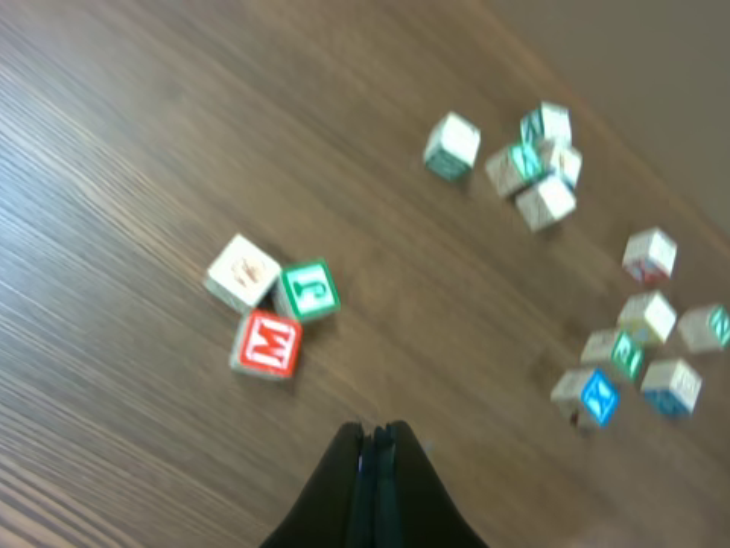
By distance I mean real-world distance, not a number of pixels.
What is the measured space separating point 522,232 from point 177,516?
1.036ft

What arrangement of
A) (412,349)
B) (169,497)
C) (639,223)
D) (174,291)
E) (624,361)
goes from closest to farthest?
(169,497)
(174,291)
(412,349)
(624,361)
(639,223)

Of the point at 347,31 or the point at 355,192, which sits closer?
the point at 355,192

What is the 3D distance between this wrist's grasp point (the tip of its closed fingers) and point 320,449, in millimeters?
216

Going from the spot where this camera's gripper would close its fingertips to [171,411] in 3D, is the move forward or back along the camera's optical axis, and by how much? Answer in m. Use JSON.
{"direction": "forward", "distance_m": 0.177}

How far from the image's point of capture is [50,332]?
0.853 feet

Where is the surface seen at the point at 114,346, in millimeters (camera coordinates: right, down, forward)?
(-135, 39, 270)

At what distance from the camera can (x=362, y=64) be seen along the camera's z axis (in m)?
0.387

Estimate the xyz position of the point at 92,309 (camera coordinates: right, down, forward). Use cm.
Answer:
(-14.8, 1.9, 27.0)

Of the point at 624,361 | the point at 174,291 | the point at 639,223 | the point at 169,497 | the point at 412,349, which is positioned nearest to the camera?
the point at 169,497

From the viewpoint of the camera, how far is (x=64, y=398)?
0.836ft

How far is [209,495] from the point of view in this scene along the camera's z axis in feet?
0.880

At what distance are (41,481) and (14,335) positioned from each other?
0.074 metres

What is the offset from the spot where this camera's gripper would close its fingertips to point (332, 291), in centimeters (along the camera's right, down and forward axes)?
(-2.1, -2.3, 19.9)

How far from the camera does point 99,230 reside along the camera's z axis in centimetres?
28.2

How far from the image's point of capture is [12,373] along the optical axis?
0.249m

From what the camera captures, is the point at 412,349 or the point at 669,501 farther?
the point at 669,501

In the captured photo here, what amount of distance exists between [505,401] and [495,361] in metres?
0.029

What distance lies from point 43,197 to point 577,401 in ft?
1.198

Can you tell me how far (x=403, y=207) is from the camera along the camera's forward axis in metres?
0.365

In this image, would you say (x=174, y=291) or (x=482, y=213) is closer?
(x=174, y=291)

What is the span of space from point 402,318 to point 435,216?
0.283 feet

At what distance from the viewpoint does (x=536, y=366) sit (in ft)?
1.230

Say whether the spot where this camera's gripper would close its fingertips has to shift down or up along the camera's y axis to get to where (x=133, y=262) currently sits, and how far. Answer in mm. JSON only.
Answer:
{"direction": "up", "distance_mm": 40}

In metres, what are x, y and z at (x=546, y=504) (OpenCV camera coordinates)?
(0.130, 0.165, 0.347)

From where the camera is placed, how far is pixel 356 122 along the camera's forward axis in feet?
1.214

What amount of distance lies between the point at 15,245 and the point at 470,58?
372 millimetres
